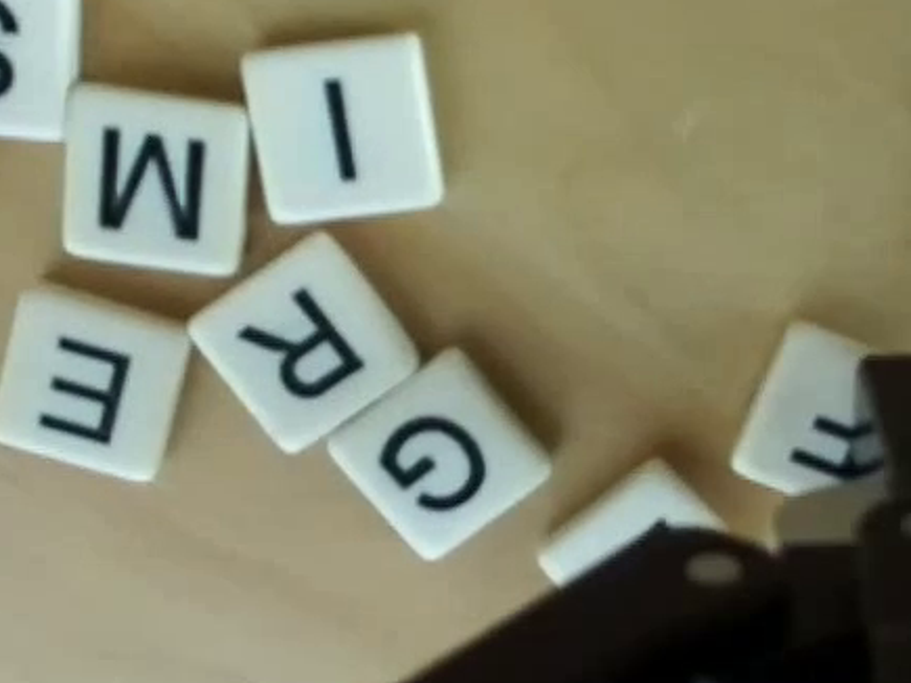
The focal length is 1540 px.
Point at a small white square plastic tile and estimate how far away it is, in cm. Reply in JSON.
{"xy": [440, 457], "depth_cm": 17.5}
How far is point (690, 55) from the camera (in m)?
0.17
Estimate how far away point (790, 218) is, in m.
0.17
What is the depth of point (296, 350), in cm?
17.2
